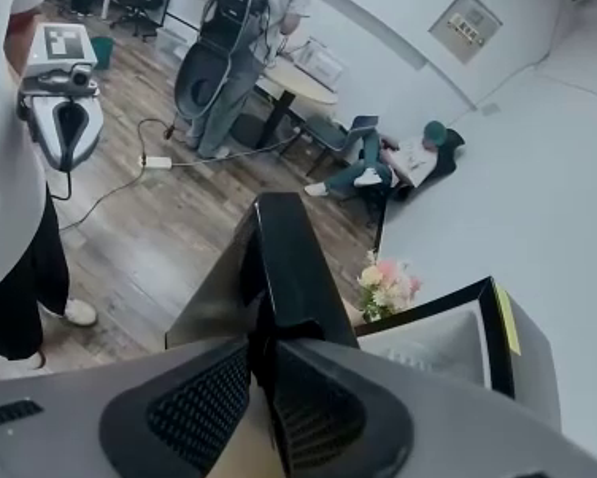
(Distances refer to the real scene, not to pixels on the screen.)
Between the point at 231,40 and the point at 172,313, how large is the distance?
1.467 m

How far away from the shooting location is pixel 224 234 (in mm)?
1506

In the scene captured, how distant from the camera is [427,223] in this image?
1878 mm

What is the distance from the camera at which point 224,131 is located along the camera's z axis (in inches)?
62.67

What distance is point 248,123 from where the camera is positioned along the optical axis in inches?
87.83

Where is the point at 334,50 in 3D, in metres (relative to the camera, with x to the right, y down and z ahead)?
(0.415, -1.891, 2.031)

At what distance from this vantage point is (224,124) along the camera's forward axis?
153.3 cm

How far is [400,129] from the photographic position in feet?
7.662

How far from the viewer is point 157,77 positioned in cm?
186.6

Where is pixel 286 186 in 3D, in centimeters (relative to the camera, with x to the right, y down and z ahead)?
(-10.0, -46.1, 208.1)

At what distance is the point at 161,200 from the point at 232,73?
0.896 meters

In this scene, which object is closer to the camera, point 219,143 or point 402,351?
point 402,351

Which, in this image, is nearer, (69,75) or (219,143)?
(69,75)

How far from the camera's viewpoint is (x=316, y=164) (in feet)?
7.747

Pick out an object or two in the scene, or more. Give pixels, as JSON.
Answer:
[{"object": "door", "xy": [286, 264]}]

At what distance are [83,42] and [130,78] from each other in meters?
2.340

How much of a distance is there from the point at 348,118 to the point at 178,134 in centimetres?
177.5
